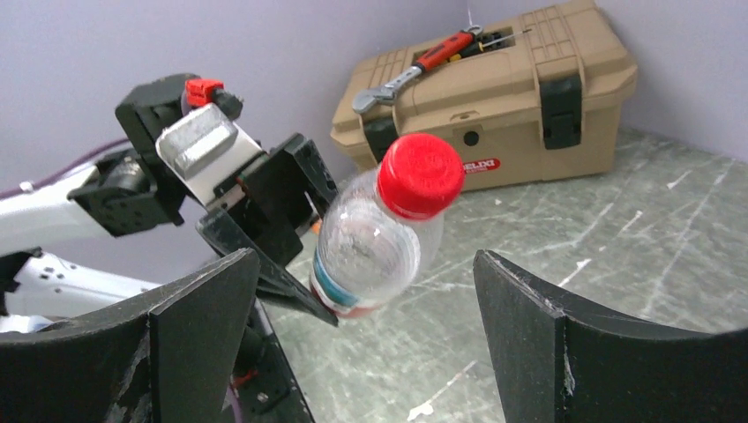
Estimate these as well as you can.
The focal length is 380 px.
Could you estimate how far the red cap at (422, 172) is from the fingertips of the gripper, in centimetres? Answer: 3.9 centimetres
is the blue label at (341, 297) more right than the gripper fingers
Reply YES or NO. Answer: NO
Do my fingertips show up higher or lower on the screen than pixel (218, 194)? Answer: lower
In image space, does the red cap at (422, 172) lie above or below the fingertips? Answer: above
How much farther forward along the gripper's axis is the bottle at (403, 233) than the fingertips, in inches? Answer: 0.9 inches
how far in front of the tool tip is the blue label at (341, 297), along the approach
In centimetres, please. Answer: 3.0 centimetres
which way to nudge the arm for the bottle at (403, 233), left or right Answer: right
